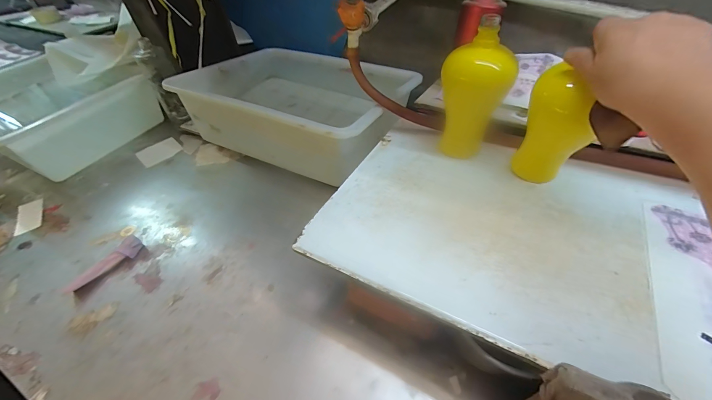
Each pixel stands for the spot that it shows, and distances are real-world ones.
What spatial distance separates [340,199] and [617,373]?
36.1cm

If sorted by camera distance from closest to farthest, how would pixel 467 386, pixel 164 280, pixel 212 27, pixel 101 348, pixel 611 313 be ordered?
pixel 611 313
pixel 467 386
pixel 101 348
pixel 164 280
pixel 212 27

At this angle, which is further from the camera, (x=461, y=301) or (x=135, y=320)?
(x=135, y=320)

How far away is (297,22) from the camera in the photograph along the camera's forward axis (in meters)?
0.914

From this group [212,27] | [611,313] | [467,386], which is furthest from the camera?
[212,27]

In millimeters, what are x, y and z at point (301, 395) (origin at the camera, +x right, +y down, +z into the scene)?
(-71, 257, 392)

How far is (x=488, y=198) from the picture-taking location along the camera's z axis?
1.451 feet

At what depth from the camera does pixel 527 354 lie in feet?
0.956

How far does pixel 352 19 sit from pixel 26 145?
2.232ft

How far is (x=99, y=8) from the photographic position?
43.72 inches

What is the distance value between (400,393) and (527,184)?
0.348 m

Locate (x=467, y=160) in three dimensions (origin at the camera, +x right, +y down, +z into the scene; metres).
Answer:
(0.191, -0.068, 0.512)

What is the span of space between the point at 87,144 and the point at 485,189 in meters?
0.881

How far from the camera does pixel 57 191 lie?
67.6cm

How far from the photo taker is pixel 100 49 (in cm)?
80.6

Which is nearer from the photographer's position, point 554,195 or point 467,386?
point 467,386

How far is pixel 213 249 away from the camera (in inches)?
21.87

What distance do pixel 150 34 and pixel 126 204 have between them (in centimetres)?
40.7

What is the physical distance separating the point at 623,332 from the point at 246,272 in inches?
20.01

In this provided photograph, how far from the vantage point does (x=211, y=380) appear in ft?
1.318

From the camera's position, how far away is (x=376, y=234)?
410 millimetres

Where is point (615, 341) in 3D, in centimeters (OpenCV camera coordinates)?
(25.3, 13.8, 29.1)

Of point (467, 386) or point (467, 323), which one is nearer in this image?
point (467, 323)
